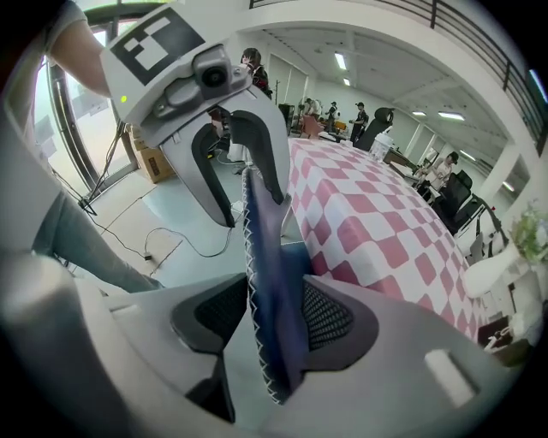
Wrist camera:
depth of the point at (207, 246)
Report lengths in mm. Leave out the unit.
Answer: 918
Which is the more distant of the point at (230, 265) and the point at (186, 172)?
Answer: point at (230, 265)
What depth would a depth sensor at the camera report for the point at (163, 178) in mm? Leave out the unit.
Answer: 1396
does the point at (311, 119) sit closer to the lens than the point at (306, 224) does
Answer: No
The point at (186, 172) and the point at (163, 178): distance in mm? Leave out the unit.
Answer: 1961
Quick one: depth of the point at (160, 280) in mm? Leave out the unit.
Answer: 665
